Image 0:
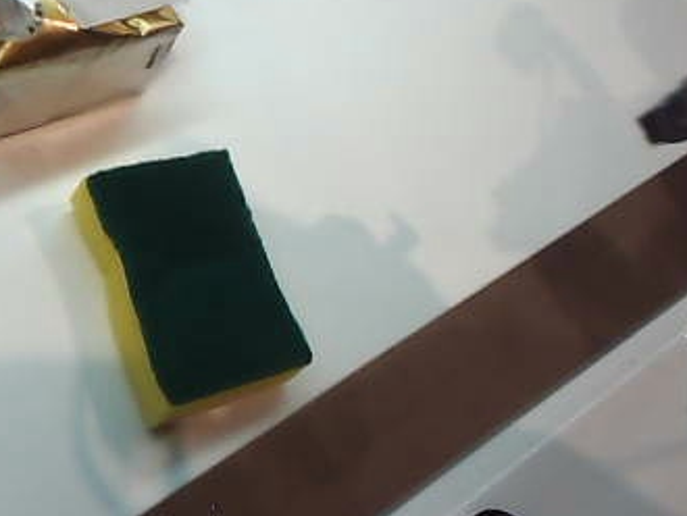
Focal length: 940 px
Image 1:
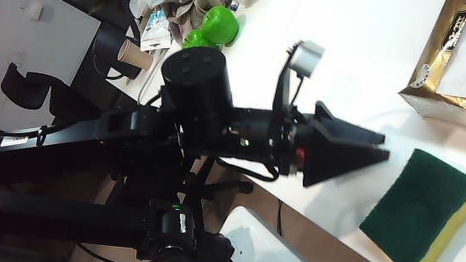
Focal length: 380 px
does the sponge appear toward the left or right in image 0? Left
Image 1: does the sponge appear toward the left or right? Right
